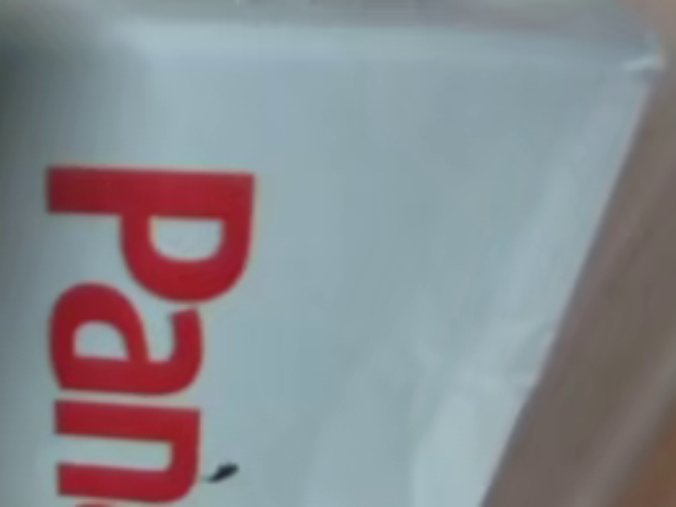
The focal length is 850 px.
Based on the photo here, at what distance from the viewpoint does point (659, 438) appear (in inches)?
10.74

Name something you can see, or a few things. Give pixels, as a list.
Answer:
- white red-lettered pack (159, 261)

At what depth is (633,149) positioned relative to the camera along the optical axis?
250 mm

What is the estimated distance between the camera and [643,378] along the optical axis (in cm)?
26.9

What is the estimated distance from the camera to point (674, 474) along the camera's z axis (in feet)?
0.905

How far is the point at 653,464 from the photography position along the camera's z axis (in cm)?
27.4

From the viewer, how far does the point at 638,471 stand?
27.4 centimetres

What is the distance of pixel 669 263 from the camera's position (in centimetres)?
26.3
